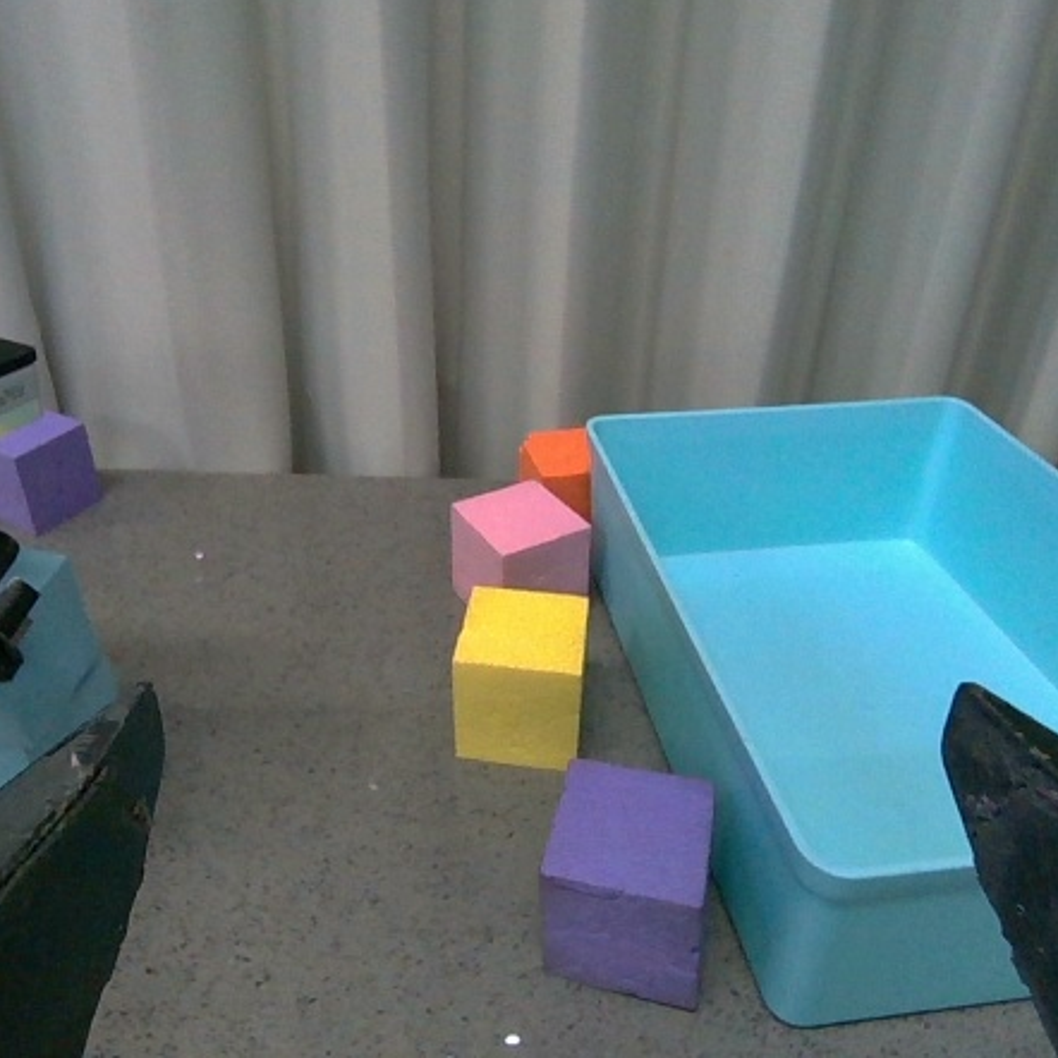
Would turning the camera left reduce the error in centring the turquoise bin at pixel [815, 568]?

No

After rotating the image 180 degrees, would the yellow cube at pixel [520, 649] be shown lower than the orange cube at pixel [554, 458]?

No

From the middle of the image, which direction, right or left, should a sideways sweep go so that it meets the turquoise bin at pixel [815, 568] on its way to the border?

Right

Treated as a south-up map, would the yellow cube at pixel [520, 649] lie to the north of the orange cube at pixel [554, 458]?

Yes

